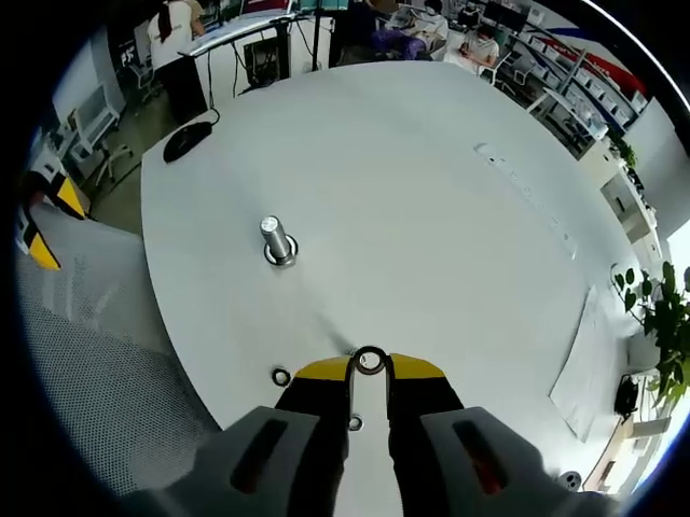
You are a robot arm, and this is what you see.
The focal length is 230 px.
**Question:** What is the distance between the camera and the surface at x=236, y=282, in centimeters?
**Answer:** 22.2 cm

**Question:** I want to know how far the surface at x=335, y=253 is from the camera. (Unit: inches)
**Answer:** 9.9 in

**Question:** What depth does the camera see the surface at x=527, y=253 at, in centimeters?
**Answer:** 29.1 cm

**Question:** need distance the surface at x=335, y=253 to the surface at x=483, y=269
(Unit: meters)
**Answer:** 0.189 m

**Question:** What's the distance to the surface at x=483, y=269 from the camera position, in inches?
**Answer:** 10.5 in

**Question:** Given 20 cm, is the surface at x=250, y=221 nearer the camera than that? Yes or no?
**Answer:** no

